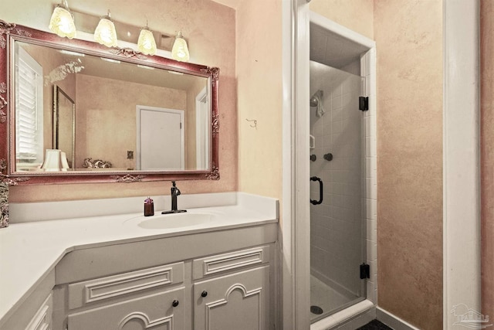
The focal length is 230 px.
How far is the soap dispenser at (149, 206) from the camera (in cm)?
141.4
